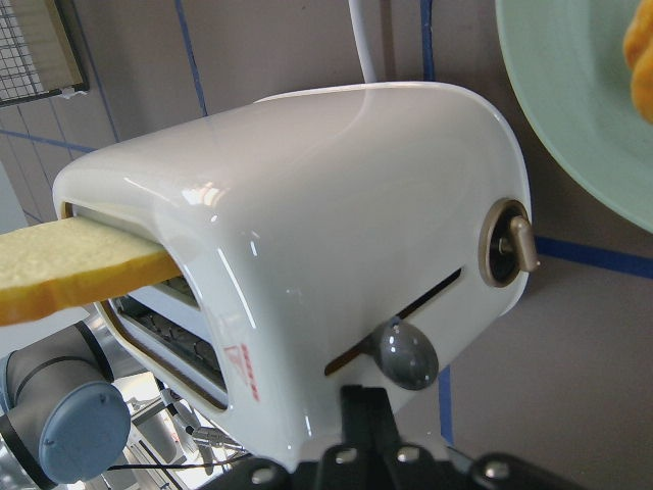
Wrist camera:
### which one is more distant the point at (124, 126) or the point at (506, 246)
the point at (124, 126)

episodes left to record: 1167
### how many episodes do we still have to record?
There are 1167 episodes left to record.

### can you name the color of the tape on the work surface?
The tape is blue.

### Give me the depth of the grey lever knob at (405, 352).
5.6 inches

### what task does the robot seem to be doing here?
It seems to be making toast, with the gripper at the toaster's lever.

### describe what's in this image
A white toaster with a slice of bread in one slot sits on a grey surface marked with blue tape, with a black gripper at its lever, part of a pale green dish to one side and a robot arm in the background.

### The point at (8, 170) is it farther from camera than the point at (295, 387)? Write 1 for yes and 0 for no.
1

